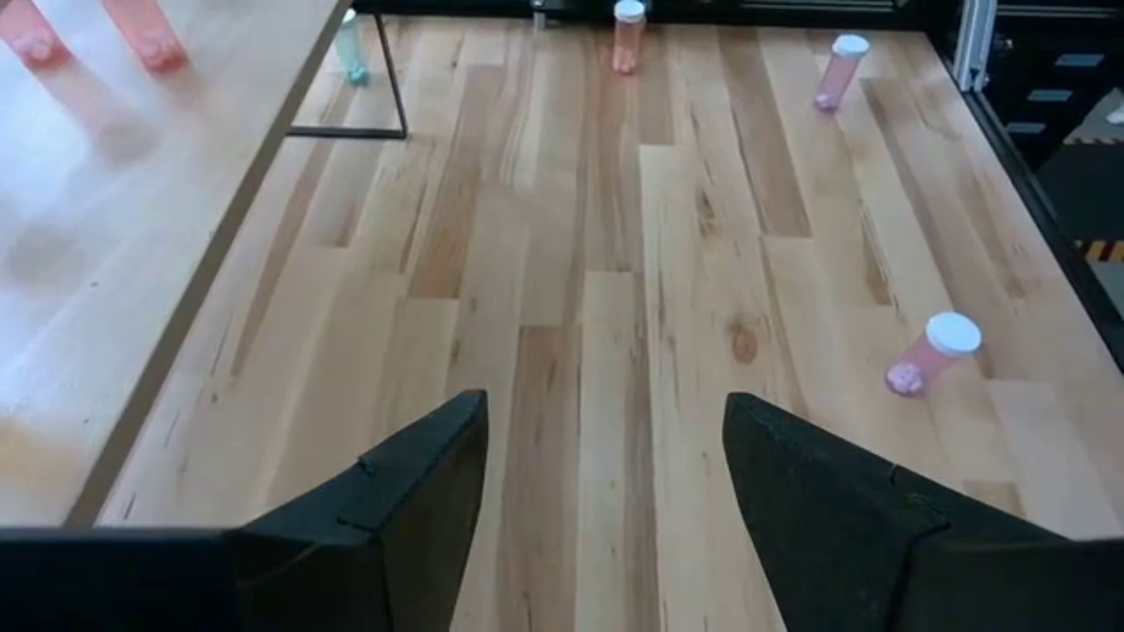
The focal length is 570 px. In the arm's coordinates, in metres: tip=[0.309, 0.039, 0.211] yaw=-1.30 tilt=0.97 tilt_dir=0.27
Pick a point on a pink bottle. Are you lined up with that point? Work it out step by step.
Pink bottle: pixel (951, 341)
Going straight down, the gripper lands at: (588, 613)
Error right in the image ≈ 0.203 m
Error up in the image ≈ 0.126 m
Image right, in the arm's axes = (cos(yaw), sin(yaw)) = (cos(-1.30), sin(-1.30)) = (0.267, -0.964)
Image up, in the arm's axes = (-sin(yaw), cos(yaw)) = (0.964, 0.267)
Move = error right * image right + error up * image up = 0.203 * (0.267, -0.964) + 0.126 * (0.964, 0.267) = (0.176, -0.162) m
New position = tip + move = (0.309, 0.039) + (0.176, -0.162) = (0.485, -0.123) m
Distance to move = sqrt(0.176^2 + (-0.162)^2) = 0.239 m
Lined up (within 0.02 m)? 0.239 >= 0.02, so no
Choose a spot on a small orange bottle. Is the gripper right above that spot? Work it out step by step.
Small orange bottle: pixel (162, 60)
Going straight down, the gripper lands at: (588, 613)
Error right in the image ≈ -0.230 m
Error up in the image ≈ 0.242 m
Image right, in the arm's axes = (cos(yaw), sin(yaw)) = (cos(-1.30), sin(-1.30)) = (0.267, -0.964)
Image up, in the arm's axes = (-sin(yaw), cos(yaw)) = (0.964, 0.267)
Move = error right * image right + error up * image up = -0.230 * (0.267, -0.964) + 0.242 * (0.964, 0.267) = (0.172, 0.286) m
New position = tip + move = (0.309, 0.039) + (0.172, 0.286) = (0.481, 0.325) m
Distance to move = sqrt(0.172^2 + 0.286^2) = 0.334 m
Lined up (within 0.02 m)? 0.334 >= 0.02, so no
